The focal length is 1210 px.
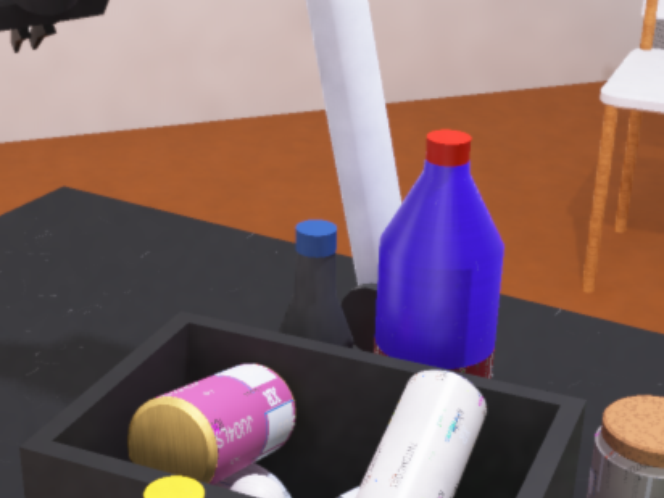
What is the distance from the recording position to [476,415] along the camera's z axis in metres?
0.74

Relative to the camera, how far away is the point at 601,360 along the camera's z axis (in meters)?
1.19

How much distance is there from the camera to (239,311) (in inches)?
49.80

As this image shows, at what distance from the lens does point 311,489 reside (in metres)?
0.89

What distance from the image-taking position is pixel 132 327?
1.23 metres

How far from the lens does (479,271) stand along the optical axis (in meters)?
0.83

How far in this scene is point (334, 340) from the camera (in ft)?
2.94

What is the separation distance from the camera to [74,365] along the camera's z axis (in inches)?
45.42
